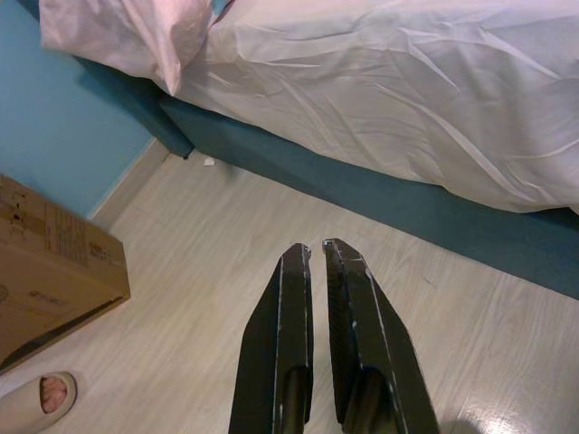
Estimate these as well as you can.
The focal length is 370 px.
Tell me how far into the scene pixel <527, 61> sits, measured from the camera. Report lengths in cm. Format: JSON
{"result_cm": 29.6}
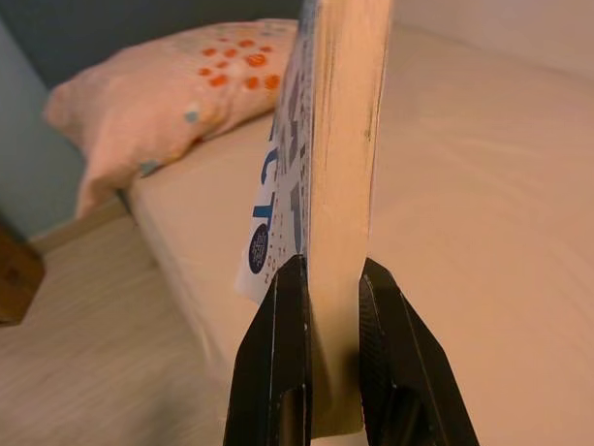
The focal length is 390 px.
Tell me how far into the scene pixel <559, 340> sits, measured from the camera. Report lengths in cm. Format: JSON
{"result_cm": 40.6}
